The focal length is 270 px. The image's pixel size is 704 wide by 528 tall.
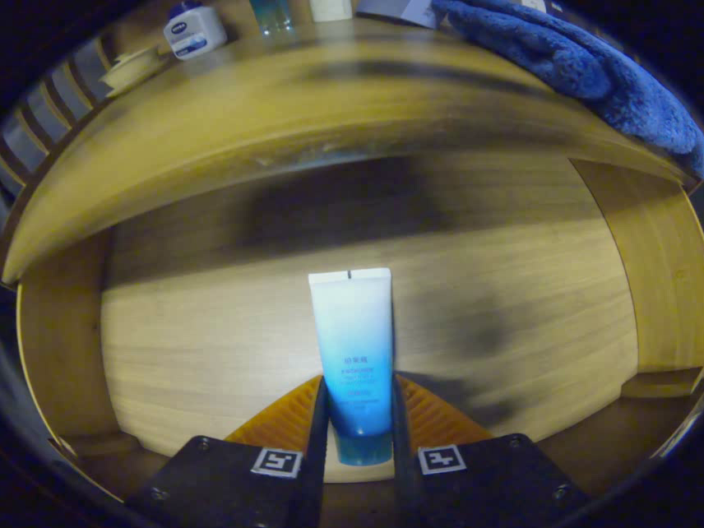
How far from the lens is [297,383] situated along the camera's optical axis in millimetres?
153

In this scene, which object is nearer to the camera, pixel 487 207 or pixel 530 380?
pixel 530 380

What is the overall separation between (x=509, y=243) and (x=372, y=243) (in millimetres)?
105

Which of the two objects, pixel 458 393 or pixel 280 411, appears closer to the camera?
pixel 280 411

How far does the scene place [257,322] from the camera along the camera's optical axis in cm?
16.9

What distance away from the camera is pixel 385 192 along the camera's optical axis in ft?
0.674

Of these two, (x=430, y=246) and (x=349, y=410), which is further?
(x=430, y=246)

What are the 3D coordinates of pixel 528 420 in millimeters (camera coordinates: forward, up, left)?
(129, -126, -126)

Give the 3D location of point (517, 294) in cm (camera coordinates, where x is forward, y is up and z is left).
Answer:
(16.6, -2.3, -11.8)

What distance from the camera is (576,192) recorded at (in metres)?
0.196

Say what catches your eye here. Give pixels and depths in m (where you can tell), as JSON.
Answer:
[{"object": "tube", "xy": [354, 344], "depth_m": 0.125}, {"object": "shallow pale dish", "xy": [133, 67]}, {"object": "blue towel", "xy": [581, 64]}, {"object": "blue lid", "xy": [182, 8]}, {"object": "desk", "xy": [289, 113]}, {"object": "open drawer", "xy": [659, 278]}]

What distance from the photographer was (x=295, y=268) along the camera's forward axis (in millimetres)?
184

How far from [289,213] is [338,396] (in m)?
0.152

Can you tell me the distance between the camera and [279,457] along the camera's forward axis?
0.197 ft

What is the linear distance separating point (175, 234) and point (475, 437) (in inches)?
10.29

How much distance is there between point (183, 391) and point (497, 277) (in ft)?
0.820

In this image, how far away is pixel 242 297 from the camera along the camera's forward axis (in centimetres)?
17.6

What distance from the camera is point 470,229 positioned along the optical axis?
188 mm
